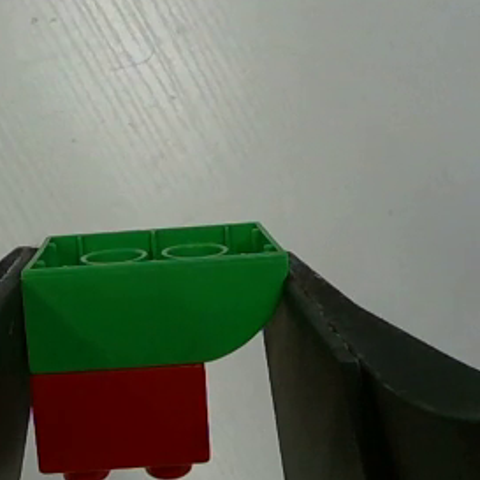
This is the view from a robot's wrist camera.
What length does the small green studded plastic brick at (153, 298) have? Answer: around 45 mm
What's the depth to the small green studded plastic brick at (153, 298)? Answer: around 122 mm
